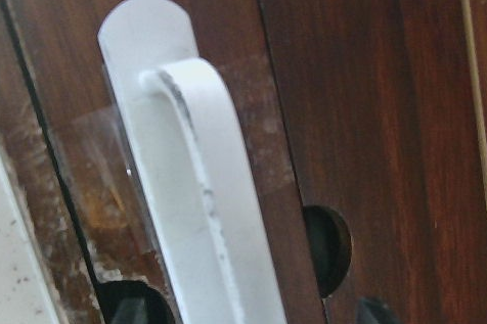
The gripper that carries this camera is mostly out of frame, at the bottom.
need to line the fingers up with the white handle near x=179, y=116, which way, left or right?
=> Left.
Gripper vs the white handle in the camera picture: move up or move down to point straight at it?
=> Up.
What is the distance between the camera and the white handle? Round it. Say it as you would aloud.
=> Thirteen centimetres.
